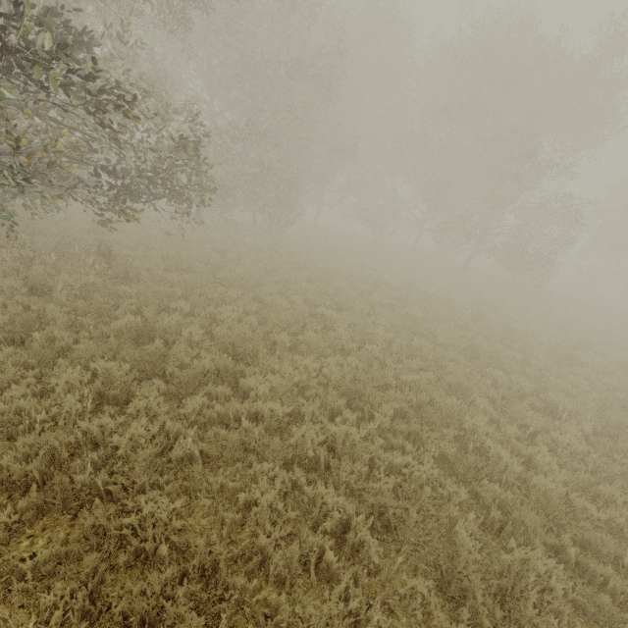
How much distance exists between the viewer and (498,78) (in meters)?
16.3

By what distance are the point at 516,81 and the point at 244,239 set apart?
56.2 feet

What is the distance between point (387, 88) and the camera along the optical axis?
21750 millimetres

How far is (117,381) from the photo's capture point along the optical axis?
5.15m

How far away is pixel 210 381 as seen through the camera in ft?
19.6

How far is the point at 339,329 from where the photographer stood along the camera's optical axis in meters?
9.06

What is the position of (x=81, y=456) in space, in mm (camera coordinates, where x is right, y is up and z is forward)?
(-3176, -1954, 4297)

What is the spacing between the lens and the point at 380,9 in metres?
21.2

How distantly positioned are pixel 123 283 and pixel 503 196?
19.9 metres

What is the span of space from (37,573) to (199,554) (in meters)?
1.50

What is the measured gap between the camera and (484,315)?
12797 millimetres

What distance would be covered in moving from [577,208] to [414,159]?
1077cm

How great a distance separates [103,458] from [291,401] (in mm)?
2799

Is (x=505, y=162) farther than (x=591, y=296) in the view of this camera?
No

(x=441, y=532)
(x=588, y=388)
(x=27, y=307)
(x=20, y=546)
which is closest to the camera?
(x=20, y=546)

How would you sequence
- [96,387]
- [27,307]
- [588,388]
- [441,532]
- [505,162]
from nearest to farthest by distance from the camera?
[441,532], [96,387], [27,307], [588,388], [505,162]

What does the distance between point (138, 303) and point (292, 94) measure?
14.9 metres

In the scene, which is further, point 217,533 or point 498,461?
point 498,461

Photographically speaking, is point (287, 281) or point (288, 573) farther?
point (287, 281)

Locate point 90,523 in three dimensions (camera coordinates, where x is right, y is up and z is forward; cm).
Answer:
(-229, -215, 322)

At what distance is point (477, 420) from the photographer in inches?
234

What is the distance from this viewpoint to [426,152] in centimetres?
2117

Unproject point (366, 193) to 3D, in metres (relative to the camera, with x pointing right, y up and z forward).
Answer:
(4.53, 10.38, 27.12)
